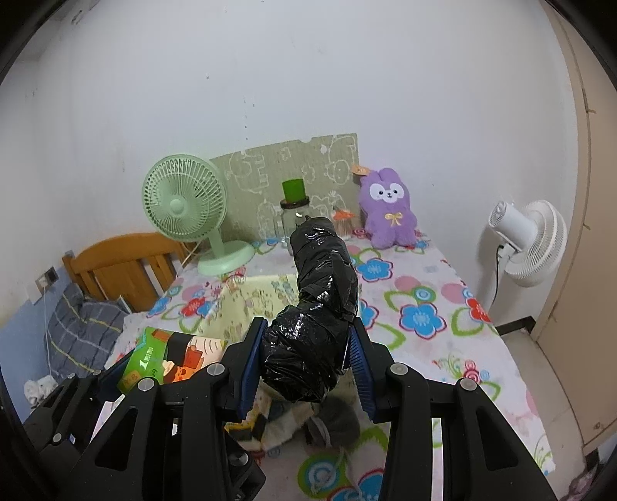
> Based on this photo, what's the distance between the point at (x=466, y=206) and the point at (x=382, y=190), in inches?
13.6 inches.
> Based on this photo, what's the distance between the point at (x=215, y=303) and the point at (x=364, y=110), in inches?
23.3 inches.
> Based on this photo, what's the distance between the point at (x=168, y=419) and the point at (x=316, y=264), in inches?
3.8 inches.
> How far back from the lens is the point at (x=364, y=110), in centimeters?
53.1 centimeters.
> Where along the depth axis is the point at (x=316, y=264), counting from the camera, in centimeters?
11.9 centimeters.
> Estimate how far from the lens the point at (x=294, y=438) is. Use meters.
0.222 meters.
